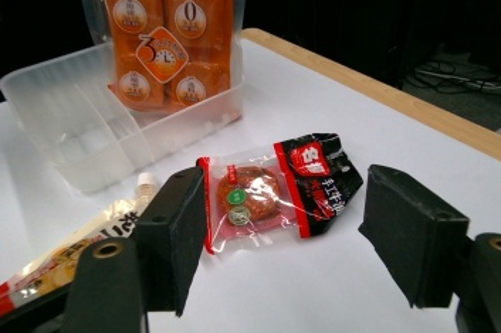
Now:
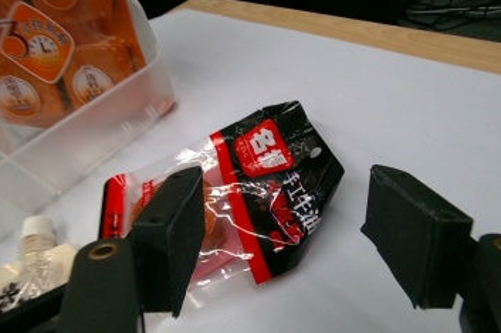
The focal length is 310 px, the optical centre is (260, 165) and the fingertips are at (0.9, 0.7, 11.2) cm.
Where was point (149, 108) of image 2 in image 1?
[225, 115]
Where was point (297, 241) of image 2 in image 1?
[329, 217]
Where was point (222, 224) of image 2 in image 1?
[278, 202]
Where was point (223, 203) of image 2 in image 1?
[283, 188]
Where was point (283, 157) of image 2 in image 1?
[322, 168]
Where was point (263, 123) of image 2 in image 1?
[312, 144]
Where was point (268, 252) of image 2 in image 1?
[312, 221]
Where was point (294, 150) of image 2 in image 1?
[331, 165]
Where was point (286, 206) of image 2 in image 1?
[324, 197]
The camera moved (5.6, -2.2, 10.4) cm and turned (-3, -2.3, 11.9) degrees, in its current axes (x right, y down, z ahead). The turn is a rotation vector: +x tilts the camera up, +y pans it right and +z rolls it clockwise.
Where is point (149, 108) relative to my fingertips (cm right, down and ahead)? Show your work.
Same point in image 1: (225, 115)
Lens distortion: small
Without the rotation = (225, 115) rotated by (3, 2.3, -11.9) degrees = (226, 106)
Disparity in x = 226 - 149 = 77 px
Pixels from centre = 226 - 260 = -34 px
Depth = (focal length × move right - pixels from centre × move ahead) / disparity = (310 × 5.6 - (-34) × 10.4) / 77 = (1736 - (-353.6)) / 77 = 2089.6 / 77 = 27.1 cm
Right of the camera ≈ -9.8 cm
Down from the camera ≈ -5.1 cm
Offset = (right, down, depth) - fingertips = (-9.8, -5.1, 27.1) - (0.9, 0.7, 11.2) = (-10.7, -5.8, 15.9) cm
Is that point where the fingertips would close? no
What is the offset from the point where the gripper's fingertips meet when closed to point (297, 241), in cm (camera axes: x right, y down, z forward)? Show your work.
Same point in image 1: (329, 217)
Lens distortion: small
Without the rotation = (329, 217) rotated by (3, 2.3, -11.9) degrees = (349, 184)
Disparity in y = 184 - 241 = -57 px
Pixels from centre = 184 - 165 = 19 px
Depth = (focal length × move down - pixels from centre × move ahead) / disparity = (310 × (-2.2) - 19 × 10.4) / (-57) = (-682 - 197.6) / (-57) = -879.6 / (-57) = 15.4 cm
Right of the camera = (x - centre x) × depth / focal length = (297 - 260) × 15.4 / 310 = 1.8 cm
Down from the camera = (y - centre y) × depth / focal length = (241 - 165) × 15.4 / 310 = 3.8 cm
Offset = (right, down, depth) - fingertips = (1.8, 3.8, 15.4) - (0.9, 0.7, 11.2) = (0.9, 3.1, 4.2) cm
Is that point where the fingertips would close? no
